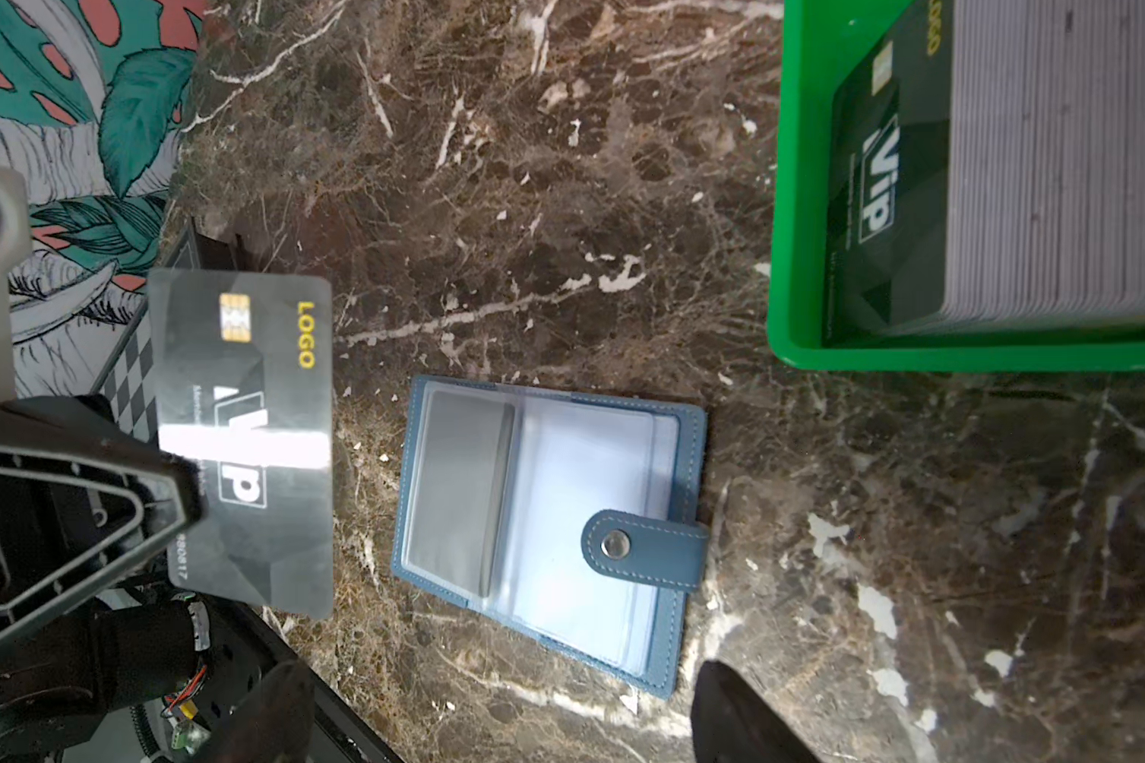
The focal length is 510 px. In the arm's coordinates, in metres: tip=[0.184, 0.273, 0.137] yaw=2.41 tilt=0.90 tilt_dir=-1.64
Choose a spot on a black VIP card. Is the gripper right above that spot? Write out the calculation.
Black VIP card: pixel (254, 368)
Going straight down, the gripper lands at: (698, 598)
Gap right in the image ≈ -0.063 m
Gap up in the image ≈ 0.064 m
Image right, in the arm's axes = (cos(yaw), sin(yaw)) = (cos(2.41), sin(2.41)) = (-0.744, 0.668)
Image up, in the arm's axes = (-sin(yaw), cos(yaw)) = (-0.668, -0.744)
Move = gap right × image right + gap up × image up = -0.063 × (-0.744, 0.668) + 0.064 × (-0.668, -0.744) = (0.004, -0.090) m
New position = tip + move = (0.184, 0.273) + (0.004, -0.090) = (0.188, 0.183) m
Length of the move = √(0.004² + (-0.090)²) = 0.090 m
Lined up (within 0.02 m)? 0.090 ≥ 0.02, so no
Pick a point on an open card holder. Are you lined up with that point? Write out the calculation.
Open card holder: pixel (562, 479)
Going straight down, the gripper lands at: (698, 598)
Gap right in the image ≈ -0.049 m
Gap up in the image ≈ 0.042 m
Image right, in the arm's axes = (cos(yaw), sin(yaw)) = (cos(2.41), sin(2.41)) = (-0.744, 0.668)
Image up, in the arm's axes = (-sin(yaw), cos(yaw)) = (-0.668, -0.744)
Move = gap right × image right + gap up × image up = -0.049 × (-0.744, 0.668) + 0.042 × (-0.668, -0.744) = (0.008, -0.064) m
New position = tip + move = (0.184, 0.273) + (0.008, -0.064) = (0.192, 0.209) m
Length of the move = √(0.008² + (-0.064)²) = 0.064 m
Lined up (within 0.02 m)? 0.064 ≥ 0.02, so no
